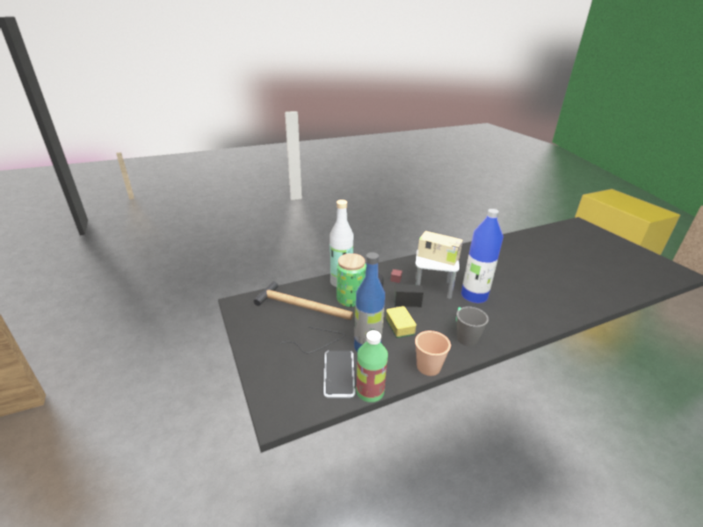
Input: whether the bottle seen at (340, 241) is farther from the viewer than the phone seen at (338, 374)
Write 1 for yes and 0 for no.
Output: 1
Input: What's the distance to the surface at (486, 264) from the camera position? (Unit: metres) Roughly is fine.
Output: 1.2
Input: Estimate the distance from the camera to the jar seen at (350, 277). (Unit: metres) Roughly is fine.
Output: 1.2
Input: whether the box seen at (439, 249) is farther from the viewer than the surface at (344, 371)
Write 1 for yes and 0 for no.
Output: 1
